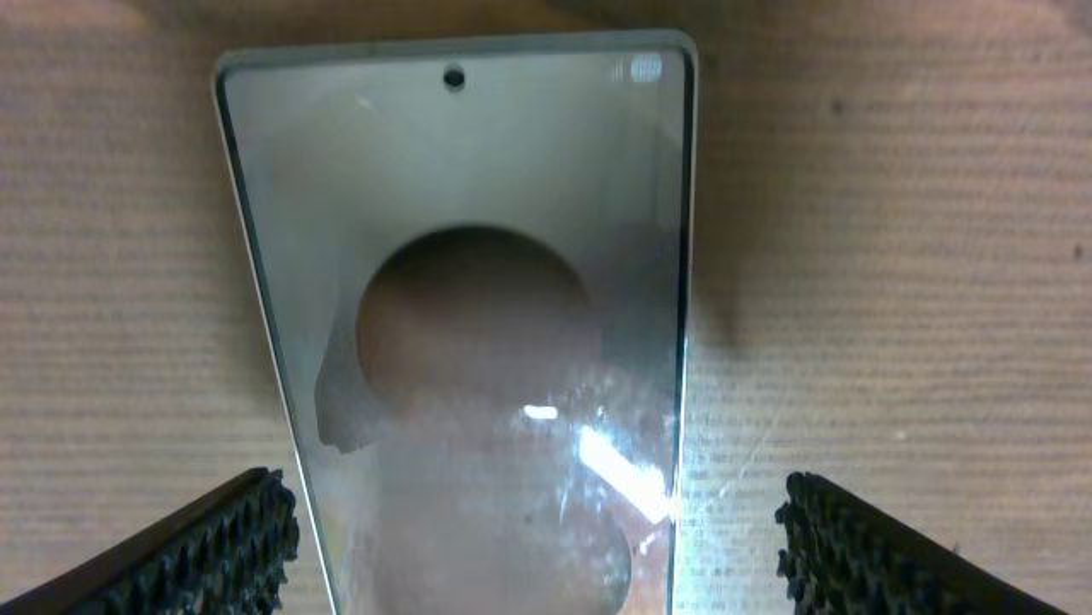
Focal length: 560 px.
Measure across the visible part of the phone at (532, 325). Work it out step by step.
True size ~ 7.9 cm
Edges: (269, 334), (685, 320)
Size in the image = sqrt((685 - 269)**2 + (334 - 320)**2) = 416 px
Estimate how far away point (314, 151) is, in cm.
9.1
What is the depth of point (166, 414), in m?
0.114
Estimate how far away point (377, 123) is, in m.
0.090
